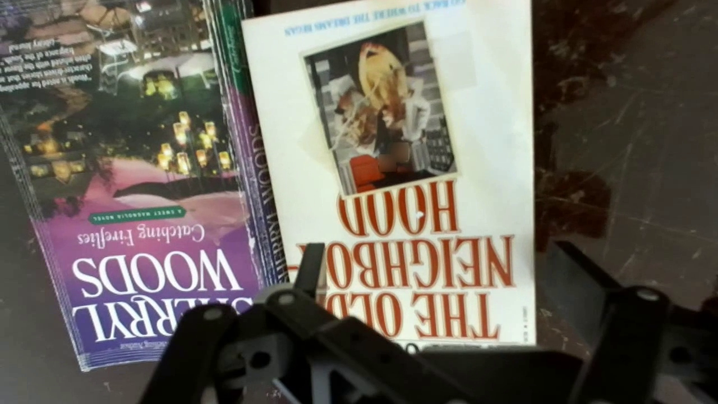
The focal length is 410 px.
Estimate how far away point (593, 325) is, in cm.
12.9
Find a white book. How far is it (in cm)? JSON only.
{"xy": [392, 77], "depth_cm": 17.0}
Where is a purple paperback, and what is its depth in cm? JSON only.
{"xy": [118, 139], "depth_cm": 18.2}
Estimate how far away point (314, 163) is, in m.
0.188
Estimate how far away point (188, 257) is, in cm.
19.5
